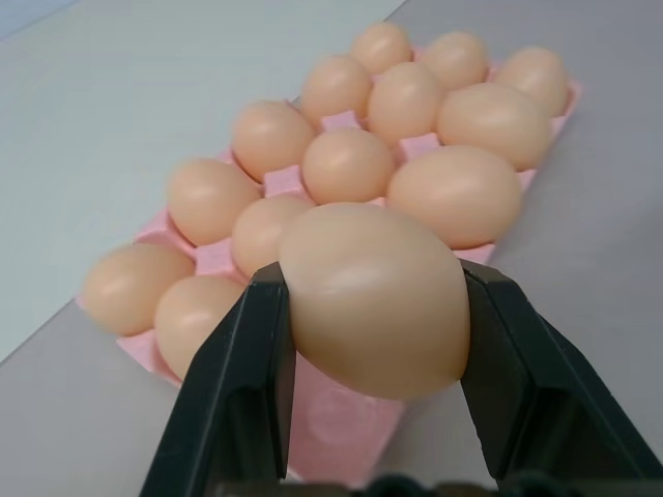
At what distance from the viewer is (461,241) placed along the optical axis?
0.150m

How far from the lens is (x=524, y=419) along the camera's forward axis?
66 millimetres

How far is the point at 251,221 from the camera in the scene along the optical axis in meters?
0.152

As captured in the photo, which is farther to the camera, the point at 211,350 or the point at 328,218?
the point at 328,218

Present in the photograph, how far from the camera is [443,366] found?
8.2cm

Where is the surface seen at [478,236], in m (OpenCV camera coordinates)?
(0.053, -0.005, 0.149)

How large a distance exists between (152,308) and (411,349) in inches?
4.22

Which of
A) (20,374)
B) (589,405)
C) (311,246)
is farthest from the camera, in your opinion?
(20,374)

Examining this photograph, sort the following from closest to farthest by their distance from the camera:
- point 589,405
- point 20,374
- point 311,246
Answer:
point 589,405 → point 311,246 → point 20,374

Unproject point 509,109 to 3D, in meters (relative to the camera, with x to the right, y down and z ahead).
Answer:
(0.075, -0.060, 0.172)

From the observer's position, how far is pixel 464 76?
212 millimetres

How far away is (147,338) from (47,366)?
0.071 metres

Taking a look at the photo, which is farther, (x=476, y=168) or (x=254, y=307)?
(x=476, y=168)

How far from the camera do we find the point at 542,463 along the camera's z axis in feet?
0.220

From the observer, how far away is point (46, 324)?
19.3 cm

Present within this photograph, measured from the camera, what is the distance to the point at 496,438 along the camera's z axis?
0.234ft

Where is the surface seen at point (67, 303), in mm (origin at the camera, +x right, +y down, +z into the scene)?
(-130, 26, 199)

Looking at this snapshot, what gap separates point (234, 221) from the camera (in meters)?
0.170

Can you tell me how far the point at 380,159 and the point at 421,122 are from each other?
33 millimetres

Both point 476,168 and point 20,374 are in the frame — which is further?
point 20,374

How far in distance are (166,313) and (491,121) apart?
14.8cm

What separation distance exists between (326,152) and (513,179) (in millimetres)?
73
